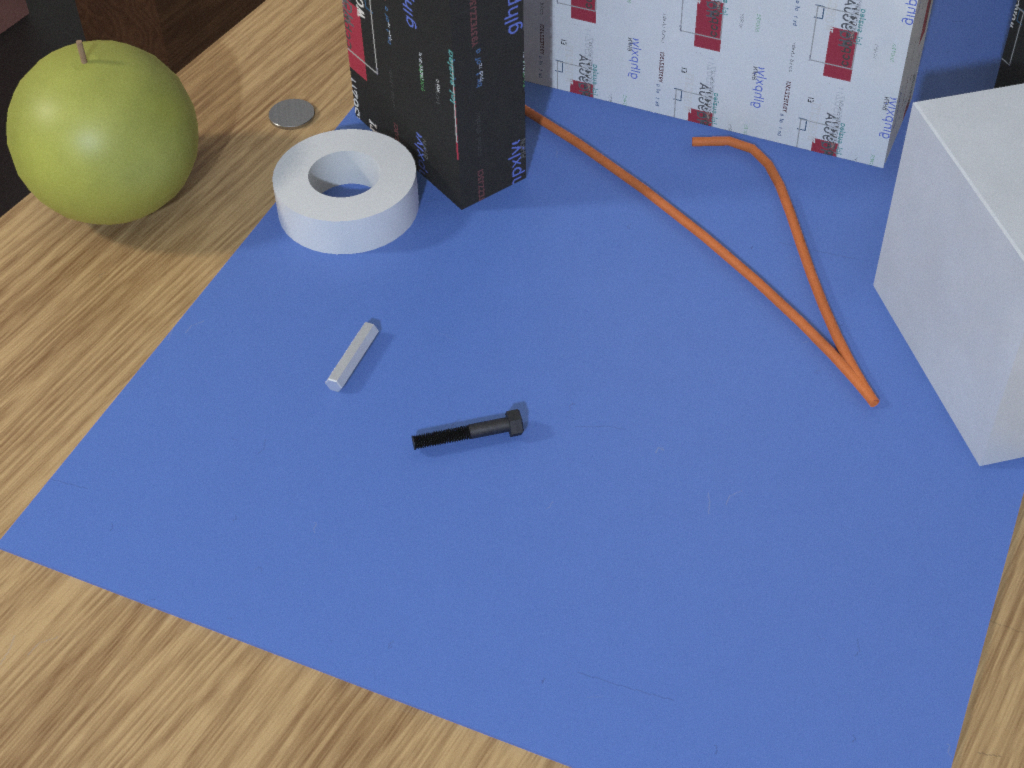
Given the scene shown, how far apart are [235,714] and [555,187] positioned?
11.43 inches

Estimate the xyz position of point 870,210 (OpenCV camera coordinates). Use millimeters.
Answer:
(159, -77, 669)

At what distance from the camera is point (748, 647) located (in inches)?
20.38

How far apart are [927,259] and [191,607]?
30.4 cm

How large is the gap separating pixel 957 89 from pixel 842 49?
10.3 centimetres

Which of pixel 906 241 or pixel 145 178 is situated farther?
pixel 145 178

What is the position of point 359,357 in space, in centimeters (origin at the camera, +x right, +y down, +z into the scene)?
(-6.2, -1.1, 60.8)

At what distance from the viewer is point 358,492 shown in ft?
1.860

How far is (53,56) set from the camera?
0.639m

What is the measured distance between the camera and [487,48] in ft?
2.041

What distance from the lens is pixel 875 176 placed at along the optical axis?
26.95 inches

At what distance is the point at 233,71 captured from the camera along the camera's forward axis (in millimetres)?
751

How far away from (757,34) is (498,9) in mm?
125

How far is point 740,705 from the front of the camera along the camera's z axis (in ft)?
1.649

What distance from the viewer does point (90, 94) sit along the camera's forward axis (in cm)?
62.2

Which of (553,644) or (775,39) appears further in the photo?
(775,39)

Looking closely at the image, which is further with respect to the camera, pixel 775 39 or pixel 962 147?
pixel 775 39
